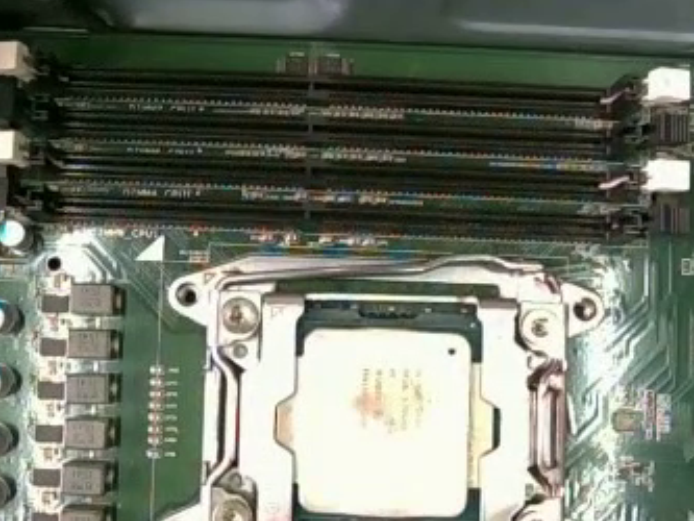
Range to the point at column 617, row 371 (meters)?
0.199 m

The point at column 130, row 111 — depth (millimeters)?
194 mm

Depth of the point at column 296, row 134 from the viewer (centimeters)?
19.5 cm

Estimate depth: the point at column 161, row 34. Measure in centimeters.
20.1 cm

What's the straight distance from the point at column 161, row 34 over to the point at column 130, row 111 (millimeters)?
21 mm

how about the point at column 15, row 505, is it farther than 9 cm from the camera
yes

